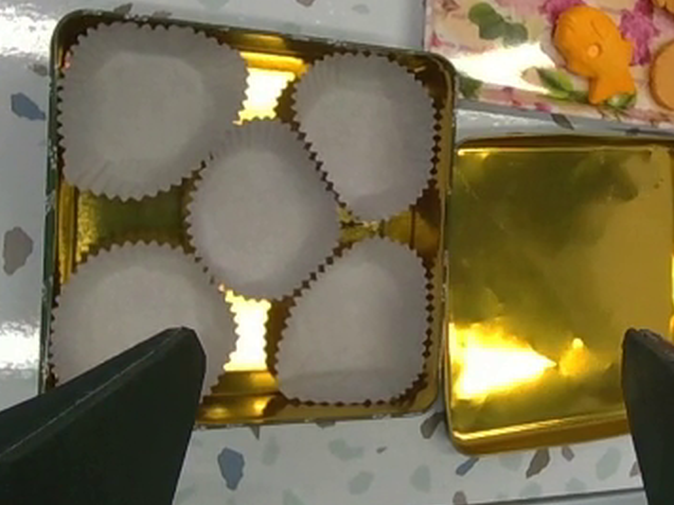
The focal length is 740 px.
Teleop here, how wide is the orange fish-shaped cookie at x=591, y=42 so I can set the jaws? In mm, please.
37 millimetres
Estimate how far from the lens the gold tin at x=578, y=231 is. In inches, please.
17.1 inches
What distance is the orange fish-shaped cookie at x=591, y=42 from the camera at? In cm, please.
41.0 centimetres
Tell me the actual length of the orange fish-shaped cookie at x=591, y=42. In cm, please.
5.9 centimetres
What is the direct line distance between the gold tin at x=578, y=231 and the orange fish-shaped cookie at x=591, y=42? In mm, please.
108 millimetres
